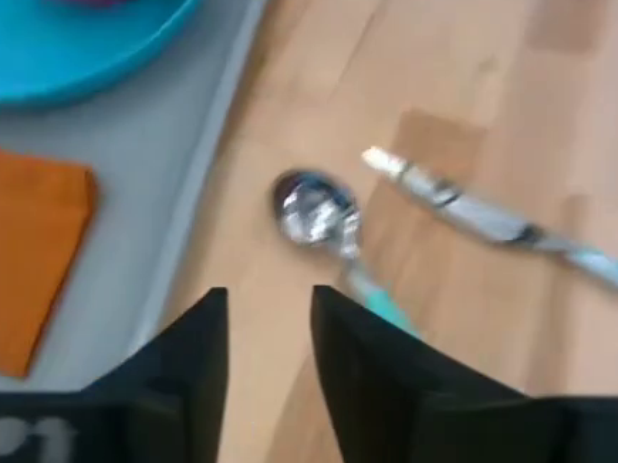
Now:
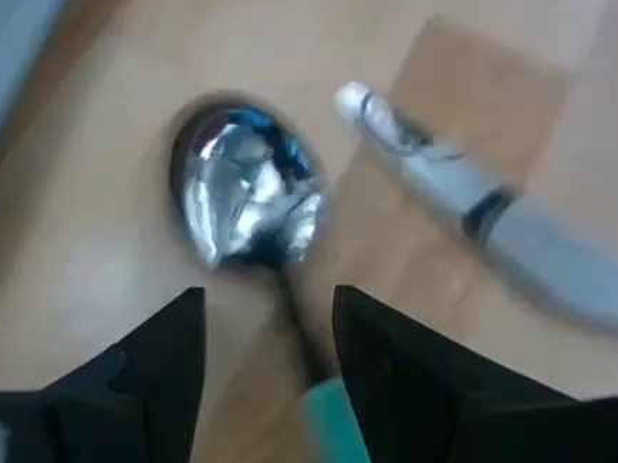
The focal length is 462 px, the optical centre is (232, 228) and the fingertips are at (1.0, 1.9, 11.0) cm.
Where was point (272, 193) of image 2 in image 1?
[329, 214]
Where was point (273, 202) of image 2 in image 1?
[330, 217]
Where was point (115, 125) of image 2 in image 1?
[247, 186]
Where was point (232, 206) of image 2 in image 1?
[309, 222]
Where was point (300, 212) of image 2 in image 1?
[346, 221]
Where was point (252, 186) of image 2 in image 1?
[318, 213]
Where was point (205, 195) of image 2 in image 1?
[294, 218]
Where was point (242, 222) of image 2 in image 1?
[315, 228]
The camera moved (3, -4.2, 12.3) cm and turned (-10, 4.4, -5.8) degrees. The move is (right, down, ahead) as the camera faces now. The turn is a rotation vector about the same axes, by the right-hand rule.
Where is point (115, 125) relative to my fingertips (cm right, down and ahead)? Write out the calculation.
Match in image 1: (247, 186)
Lens distortion: small
Without the rotation = (247, 186) rotated by (10, -4.4, 5.8) degrees = (220, 103)
Disparity in x = 220 − 115 = 105 px
Pixels from centre = 220 − 232 = -12 px
Depth = (focal length × move right − pixels from centre × move ahead) ÷ disparity = (462 × 3 − (-12) × 12.3) ÷ 105 = (1386 − (-147.6)) ÷ 105 = 1533.6 ÷ 105 = 14.6 cm
Right of the camera = (x − centre x) × depth ÷ focal length = (115 − 232) × 14.6 ÷ 462 = -3.7 cm
Down from the camera = (y − centre y) × depth ÷ focal length = (125 − 228) × 14.6 ÷ 462 = -3.3 cm
Offset = (right, down, depth) − fingertips = (-3.7, -3.3, 14.6) − (1.0, 1.9, 11.0) = (-4.7, -5.2, 3.6) cm
Would the fingertips close on that exact spot? no
